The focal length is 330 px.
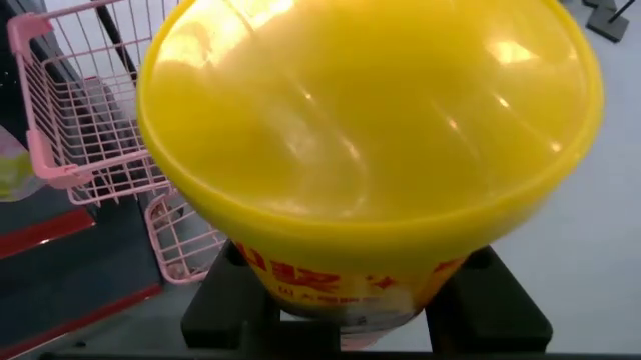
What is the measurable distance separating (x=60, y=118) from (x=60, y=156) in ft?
0.263

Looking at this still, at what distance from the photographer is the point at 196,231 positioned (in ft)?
3.397

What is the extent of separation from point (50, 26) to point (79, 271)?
66.2 centimetres

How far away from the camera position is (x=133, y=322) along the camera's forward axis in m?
0.953

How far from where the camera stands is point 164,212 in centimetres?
102.8

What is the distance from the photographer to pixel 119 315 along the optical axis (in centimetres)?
95.1

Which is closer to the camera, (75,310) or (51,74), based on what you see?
(51,74)

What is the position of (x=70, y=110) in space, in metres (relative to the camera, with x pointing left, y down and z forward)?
(0.387, -0.114, 0.517)

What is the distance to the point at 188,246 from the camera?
3.288 feet

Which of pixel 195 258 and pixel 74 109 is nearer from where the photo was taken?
pixel 74 109

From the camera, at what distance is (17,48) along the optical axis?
465 millimetres

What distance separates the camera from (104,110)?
619mm

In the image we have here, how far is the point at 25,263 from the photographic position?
34.77 inches

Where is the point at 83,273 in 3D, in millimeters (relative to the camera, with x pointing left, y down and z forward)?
(635, 250, 898)

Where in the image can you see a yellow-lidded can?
[371, 130]

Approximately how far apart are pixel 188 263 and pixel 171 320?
17.7 centimetres

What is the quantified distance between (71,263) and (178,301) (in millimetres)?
305
